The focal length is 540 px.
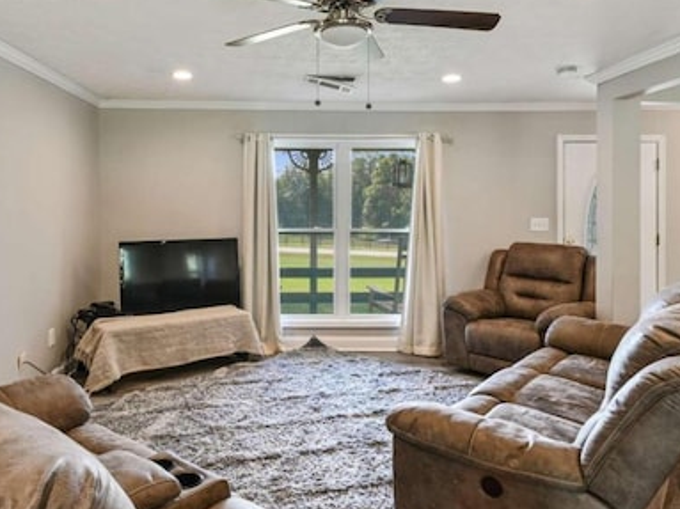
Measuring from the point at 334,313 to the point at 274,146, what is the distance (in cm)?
183

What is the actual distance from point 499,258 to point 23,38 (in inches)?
171

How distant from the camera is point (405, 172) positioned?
5.58 m

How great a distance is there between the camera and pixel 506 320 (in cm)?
480

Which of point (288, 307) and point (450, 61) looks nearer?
point (450, 61)

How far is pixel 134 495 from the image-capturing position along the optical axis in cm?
141

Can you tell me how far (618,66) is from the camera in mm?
3971

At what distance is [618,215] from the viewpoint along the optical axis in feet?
13.8

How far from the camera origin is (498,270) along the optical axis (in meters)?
5.29

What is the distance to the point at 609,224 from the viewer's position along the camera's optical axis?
167 inches

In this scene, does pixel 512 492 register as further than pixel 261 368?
No

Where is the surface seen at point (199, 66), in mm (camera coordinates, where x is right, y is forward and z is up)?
(-1021, 3745, 1368)

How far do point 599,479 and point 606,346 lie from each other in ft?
6.10

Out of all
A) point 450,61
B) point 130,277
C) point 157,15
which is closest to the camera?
point 157,15

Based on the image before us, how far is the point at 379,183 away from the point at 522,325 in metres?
1.98

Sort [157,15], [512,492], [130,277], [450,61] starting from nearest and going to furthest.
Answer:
[512,492] → [157,15] → [450,61] → [130,277]

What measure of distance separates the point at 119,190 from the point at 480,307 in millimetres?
3547

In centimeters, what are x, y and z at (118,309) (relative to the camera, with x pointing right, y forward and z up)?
(-202, 475, -49)

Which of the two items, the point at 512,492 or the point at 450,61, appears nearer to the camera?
the point at 512,492

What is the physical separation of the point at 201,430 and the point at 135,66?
2.55 metres

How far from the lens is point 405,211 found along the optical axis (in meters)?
5.63

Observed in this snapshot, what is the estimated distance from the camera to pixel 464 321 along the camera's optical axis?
4744 mm

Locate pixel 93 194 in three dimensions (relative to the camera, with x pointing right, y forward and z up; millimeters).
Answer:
(-2339, 4862, 574)
